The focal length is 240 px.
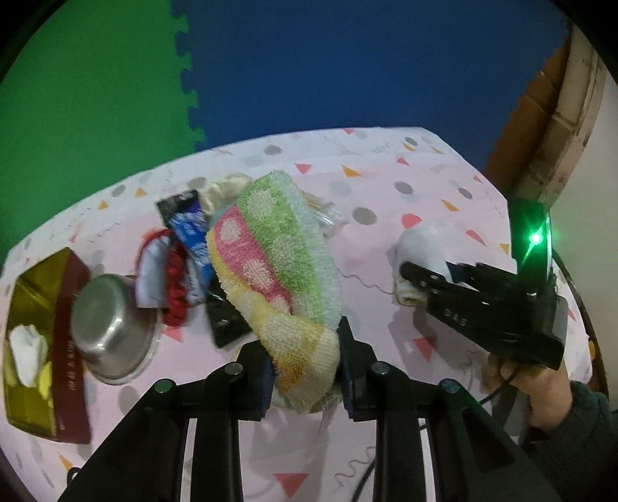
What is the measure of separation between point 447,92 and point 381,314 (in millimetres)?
613

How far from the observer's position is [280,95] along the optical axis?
35.7 cm

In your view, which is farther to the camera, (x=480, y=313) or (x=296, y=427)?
(x=296, y=427)

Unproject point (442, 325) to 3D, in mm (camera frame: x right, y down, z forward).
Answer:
(142, 67, 216)

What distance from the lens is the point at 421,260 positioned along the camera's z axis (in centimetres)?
21.5

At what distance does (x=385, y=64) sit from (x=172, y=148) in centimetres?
45.8

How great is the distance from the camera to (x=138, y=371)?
169 millimetres

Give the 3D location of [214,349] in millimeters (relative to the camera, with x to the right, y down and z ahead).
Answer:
(-84, 79, 193)

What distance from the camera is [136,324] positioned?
0.175 metres

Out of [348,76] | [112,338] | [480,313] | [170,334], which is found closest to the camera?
[480,313]

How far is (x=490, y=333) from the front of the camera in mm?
121

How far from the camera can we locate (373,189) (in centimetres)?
33.3

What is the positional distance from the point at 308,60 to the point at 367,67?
0.418 ft

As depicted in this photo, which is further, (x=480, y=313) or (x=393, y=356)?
(x=393, y=356)

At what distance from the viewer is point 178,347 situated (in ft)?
0.624

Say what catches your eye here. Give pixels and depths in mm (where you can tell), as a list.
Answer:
- dark sleeve (579, 433)
- striped towel (274, 251)
- steel bowl (112, 328): 154 mm
- tissue box (43, 340)

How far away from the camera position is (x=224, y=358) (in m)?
0.190

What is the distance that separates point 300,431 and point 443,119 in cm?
74.3
